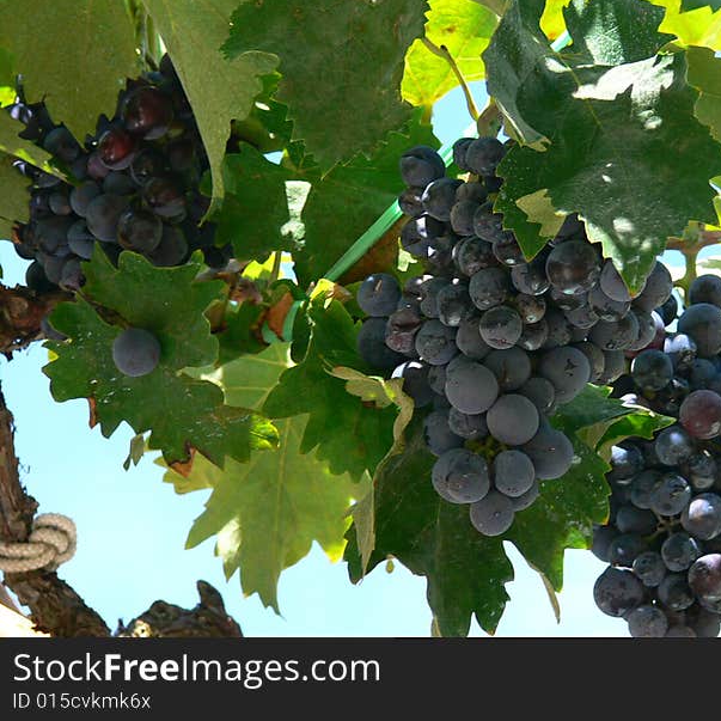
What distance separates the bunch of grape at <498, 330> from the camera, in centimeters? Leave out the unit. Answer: 63.7
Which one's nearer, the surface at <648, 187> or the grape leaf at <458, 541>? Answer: surface at <648, 187>
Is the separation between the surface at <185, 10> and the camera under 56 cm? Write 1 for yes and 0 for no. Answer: 0
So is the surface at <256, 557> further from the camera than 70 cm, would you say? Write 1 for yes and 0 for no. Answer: 1
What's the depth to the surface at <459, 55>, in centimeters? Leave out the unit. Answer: 83.0
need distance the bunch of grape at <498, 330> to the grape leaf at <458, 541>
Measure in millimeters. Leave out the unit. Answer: 99
